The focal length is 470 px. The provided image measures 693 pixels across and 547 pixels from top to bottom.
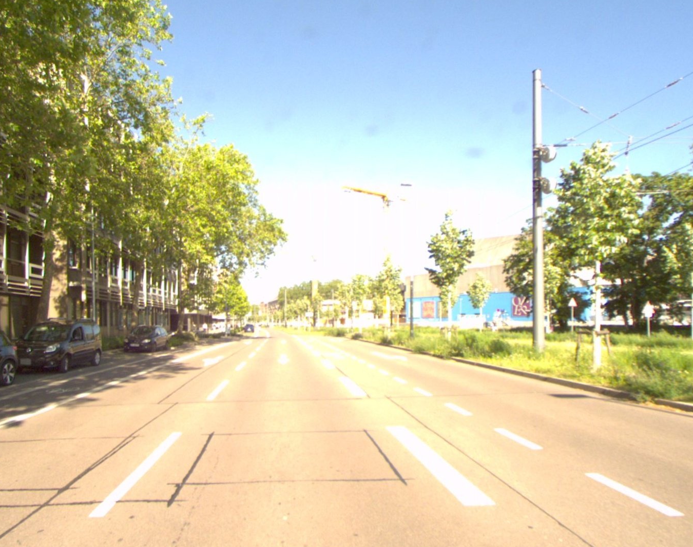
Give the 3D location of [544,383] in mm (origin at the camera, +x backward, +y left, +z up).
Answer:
(-11284, -4460, -2586)

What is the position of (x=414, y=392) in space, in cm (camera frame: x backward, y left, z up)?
(-1057, -145, -272)

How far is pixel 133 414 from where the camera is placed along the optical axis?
8124 millimetres

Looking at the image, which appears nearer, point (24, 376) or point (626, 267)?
point (24, 376)

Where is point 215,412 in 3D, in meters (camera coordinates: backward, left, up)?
(-8.35, 2.51, -2.62)

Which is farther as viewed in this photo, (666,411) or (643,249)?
(643,249)

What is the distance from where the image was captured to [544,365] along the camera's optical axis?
48.8ft

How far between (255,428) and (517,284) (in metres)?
57.9

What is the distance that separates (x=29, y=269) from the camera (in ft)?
90.0

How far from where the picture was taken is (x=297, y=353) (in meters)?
23.5

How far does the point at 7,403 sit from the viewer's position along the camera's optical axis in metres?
9.40

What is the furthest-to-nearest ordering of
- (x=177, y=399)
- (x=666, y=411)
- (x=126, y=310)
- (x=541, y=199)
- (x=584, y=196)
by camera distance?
(x=126, y=310) > (x=541, y=199) > (x=584, y=196) > (x=177, y=399) > (x=666, y=411)

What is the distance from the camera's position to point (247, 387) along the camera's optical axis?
11576 millimetres

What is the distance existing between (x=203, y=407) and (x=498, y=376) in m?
8.42

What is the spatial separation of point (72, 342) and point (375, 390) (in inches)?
420

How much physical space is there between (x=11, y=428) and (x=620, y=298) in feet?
191

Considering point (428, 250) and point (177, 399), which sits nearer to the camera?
point (177, 399)

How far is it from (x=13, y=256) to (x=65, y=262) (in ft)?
11.7

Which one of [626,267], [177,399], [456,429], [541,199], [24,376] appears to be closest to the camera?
[456,429]

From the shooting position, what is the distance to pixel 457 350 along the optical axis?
1743cm

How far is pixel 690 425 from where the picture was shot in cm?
738

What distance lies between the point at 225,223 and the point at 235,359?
14.1 m

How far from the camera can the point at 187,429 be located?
6.98m
